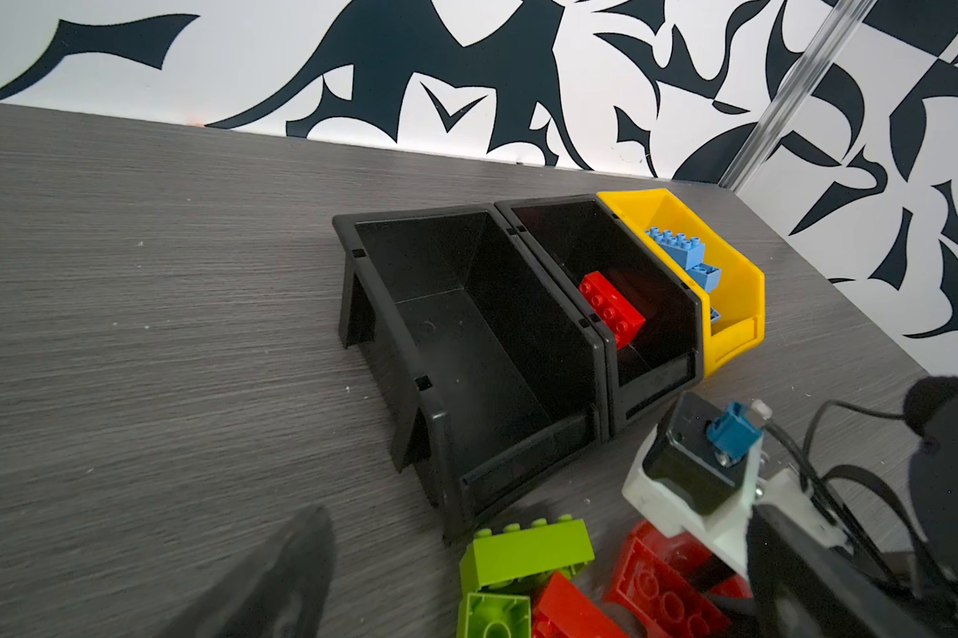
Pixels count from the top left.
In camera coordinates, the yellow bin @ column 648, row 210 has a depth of 47.5cm.
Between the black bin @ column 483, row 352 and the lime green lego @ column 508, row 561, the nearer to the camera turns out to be the lime green lego.
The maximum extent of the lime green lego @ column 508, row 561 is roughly 6.8cm.
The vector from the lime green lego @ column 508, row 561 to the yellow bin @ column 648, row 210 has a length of 36.6cm.
